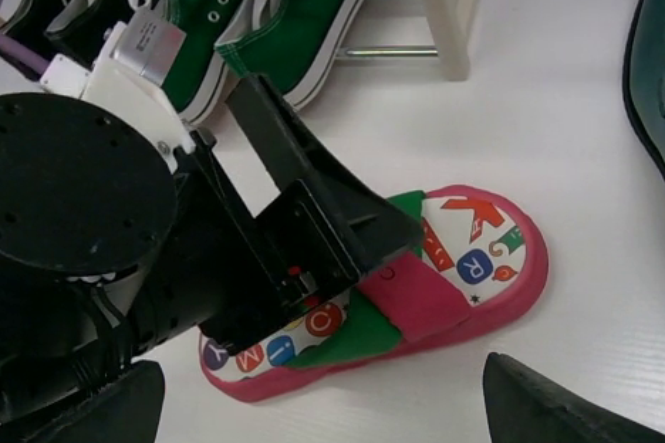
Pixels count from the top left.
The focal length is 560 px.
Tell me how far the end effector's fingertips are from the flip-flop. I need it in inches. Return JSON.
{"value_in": 9.0}
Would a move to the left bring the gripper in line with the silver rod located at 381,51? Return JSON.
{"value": false}
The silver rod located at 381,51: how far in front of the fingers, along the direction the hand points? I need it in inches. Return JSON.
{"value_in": 14.2}
